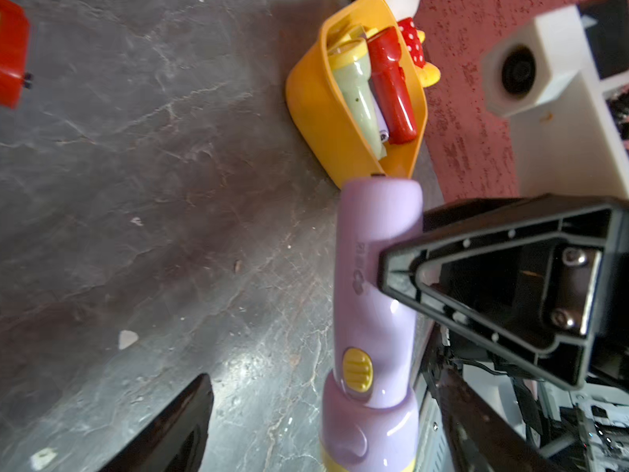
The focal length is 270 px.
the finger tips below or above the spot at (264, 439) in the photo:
Above.
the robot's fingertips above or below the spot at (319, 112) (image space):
Below.
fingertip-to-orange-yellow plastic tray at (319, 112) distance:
0.208 m.
